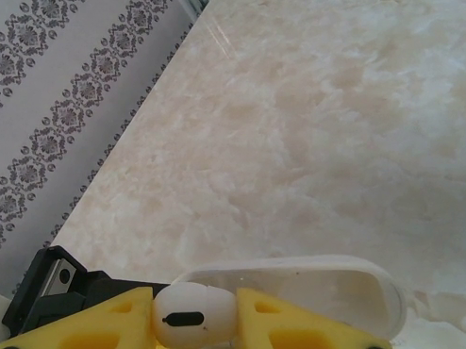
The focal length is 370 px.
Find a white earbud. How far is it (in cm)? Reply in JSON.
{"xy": [191, 316], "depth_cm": 7.9}
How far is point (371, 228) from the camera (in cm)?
35.0
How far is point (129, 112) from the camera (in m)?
0.747
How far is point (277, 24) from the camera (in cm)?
59.0
